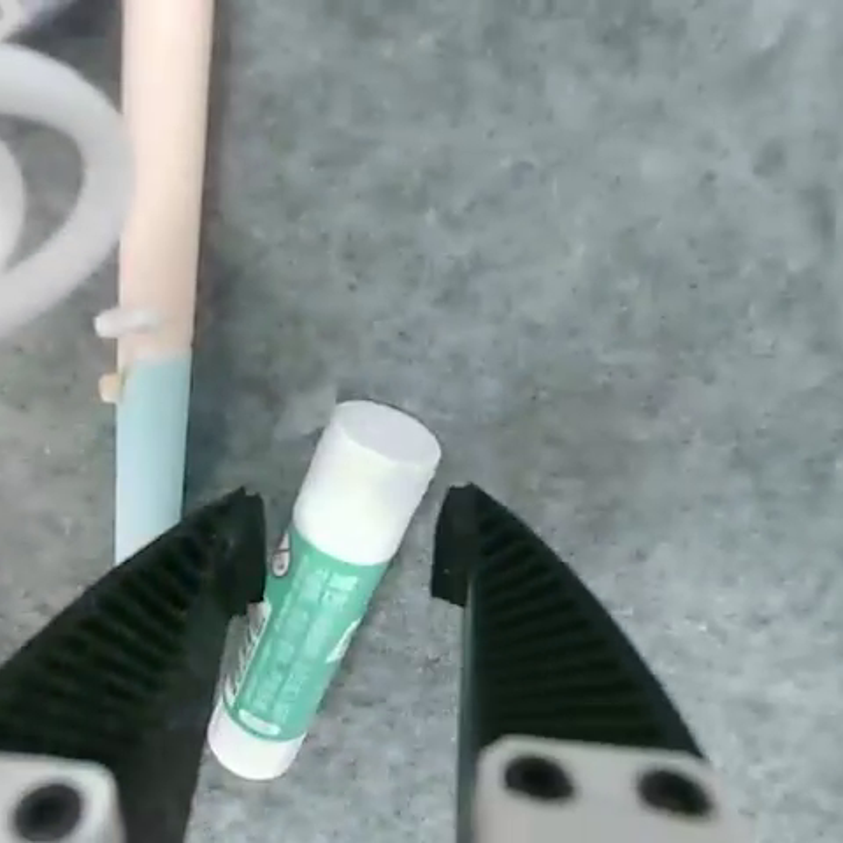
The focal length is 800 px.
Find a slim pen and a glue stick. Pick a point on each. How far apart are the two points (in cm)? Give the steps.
Slim pen: at (158, 264), depth ≈ 12.2 cm
Glue stick: at (322, 598), depth ≈ 14.2 cm
Gap across the image ≈ 6.1 cm
Depth gap = 14.2 - 12.2 = 2.0 cm
Distance = sqrt(gap across the image^2 + depth gap^2) = sqrt(6.1^2 + 2.0^2) = 6.4 cm
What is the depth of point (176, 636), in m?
0.100
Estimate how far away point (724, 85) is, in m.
0.116
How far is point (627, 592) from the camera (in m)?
0.157
